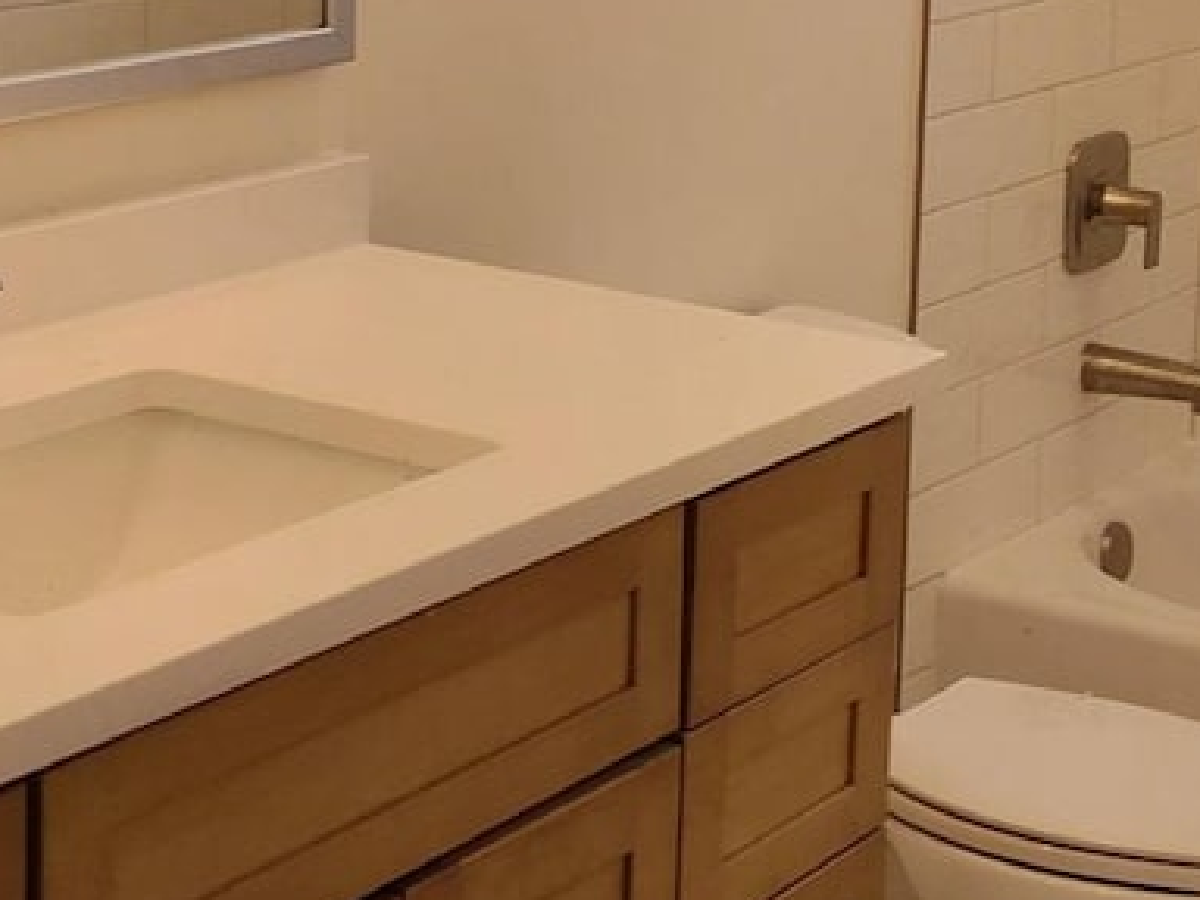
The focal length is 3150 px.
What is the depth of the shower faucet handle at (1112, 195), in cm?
375.7
